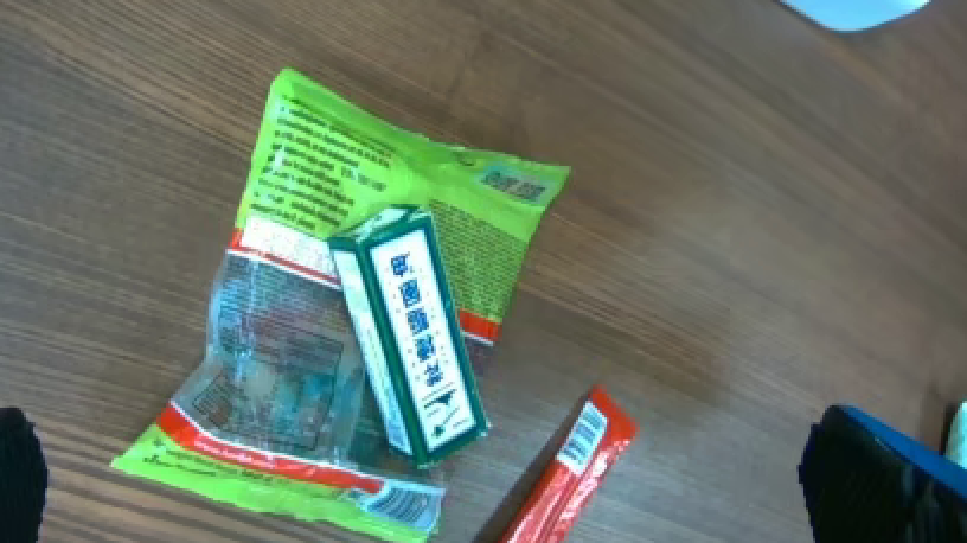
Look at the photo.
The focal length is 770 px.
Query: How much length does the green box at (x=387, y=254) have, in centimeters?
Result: 9.6 centimeters
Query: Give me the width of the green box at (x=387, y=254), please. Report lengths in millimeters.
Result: 37 millimeters
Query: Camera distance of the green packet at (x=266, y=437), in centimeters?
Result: 28.2 centimeters
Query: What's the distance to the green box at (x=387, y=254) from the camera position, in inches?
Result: 11.2 inches
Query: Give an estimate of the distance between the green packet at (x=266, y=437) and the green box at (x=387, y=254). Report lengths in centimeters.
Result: 8.0 centimeters
